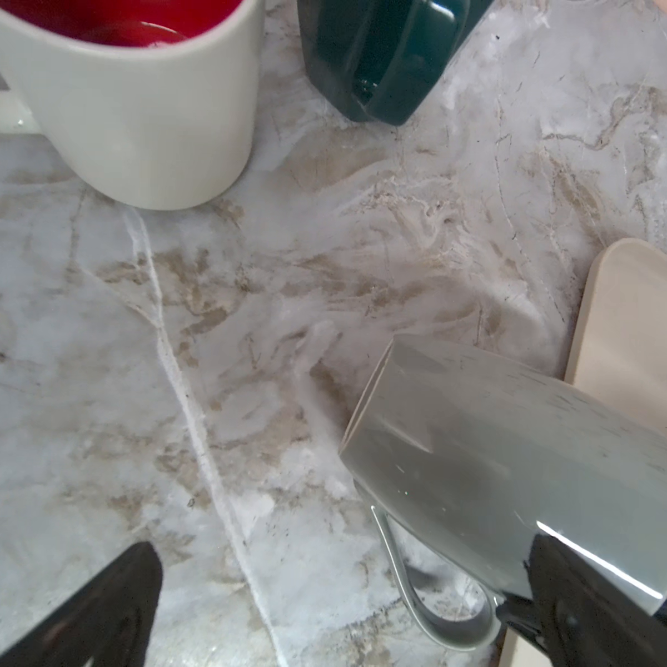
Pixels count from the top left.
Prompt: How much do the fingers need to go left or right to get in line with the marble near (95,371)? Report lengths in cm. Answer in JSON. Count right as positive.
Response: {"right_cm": -10.1}

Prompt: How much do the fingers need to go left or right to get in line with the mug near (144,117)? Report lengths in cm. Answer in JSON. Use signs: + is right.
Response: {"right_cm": -5.9}

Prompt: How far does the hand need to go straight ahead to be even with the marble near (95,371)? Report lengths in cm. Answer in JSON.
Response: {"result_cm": 6.8}

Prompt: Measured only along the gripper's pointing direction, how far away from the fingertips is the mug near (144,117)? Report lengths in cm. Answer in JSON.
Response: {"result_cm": 6.3}

